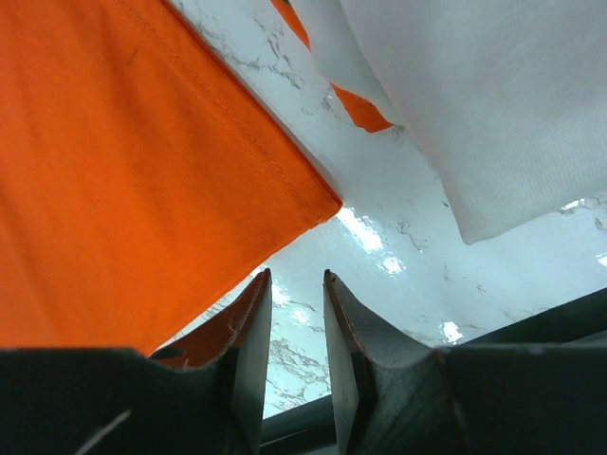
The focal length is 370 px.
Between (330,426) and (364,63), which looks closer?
(364,63)

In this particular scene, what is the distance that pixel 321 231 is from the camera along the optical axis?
7.18 inches

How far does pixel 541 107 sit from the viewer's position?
8.0cm

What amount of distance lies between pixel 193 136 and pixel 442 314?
150mm

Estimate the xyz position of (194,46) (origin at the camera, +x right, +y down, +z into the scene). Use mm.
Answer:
(-45, -77, 155)

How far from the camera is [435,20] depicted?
80mm

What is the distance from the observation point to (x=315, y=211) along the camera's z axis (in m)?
0.17

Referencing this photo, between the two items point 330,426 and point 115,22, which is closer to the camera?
point 115,22

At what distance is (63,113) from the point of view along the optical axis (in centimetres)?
19.0

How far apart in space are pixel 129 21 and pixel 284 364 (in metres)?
0.20

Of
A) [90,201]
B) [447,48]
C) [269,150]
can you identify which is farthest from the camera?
[90,201]

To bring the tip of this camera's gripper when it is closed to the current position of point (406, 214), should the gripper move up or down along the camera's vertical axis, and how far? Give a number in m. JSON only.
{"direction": "up", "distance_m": 0.027}

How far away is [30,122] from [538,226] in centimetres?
25.6

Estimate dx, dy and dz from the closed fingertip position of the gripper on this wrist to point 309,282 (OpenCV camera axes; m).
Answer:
(0.006, 0.008, 0.049)

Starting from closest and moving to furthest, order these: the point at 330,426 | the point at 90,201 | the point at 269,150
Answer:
the point at 269,150 → the point at 90,201 → the point at 330,426

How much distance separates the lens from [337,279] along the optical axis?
0.440ft

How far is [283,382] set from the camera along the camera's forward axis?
24.3cm

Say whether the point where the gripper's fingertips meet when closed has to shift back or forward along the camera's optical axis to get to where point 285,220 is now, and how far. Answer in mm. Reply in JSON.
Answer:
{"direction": "forward", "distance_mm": 32}

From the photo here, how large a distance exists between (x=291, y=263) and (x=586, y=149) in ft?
0.45

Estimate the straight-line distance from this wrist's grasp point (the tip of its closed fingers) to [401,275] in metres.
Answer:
0.06

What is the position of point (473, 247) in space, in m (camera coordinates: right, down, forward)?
(0.077, 0.009, 0.165)

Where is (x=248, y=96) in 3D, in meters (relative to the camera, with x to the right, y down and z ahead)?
(-0.023, -0.057, 0.160)

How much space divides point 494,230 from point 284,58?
0.342 feet

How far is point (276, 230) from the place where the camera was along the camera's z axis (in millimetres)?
186

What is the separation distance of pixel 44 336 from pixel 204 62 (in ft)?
0.87

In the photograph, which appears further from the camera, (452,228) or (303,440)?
(303,440)

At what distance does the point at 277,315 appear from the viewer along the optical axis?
0.708ft
